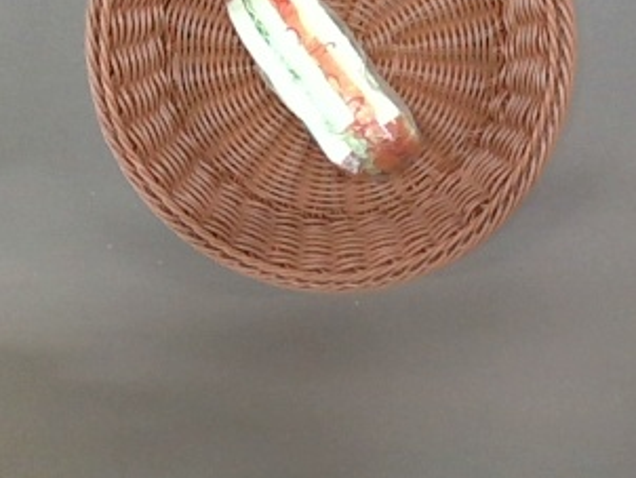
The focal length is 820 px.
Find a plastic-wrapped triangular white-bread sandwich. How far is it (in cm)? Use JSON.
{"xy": [314, 64], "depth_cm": 45.7}
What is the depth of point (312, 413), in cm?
61.6
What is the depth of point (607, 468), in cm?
63.5
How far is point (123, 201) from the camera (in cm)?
56.9
